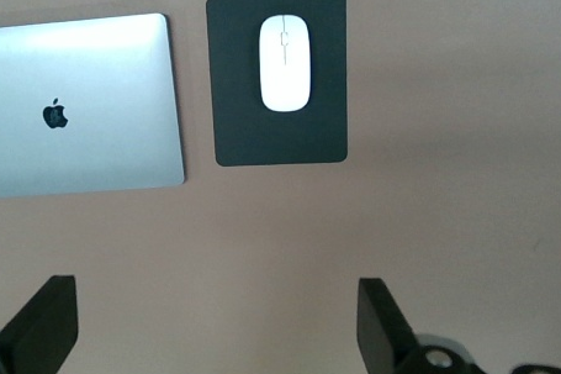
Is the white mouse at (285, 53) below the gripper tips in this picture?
No
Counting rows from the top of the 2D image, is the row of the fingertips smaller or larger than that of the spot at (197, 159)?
Larger
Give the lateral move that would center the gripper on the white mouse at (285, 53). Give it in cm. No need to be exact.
Right: 6 cm
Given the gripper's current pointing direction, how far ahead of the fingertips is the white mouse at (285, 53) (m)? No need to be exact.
0.41 m
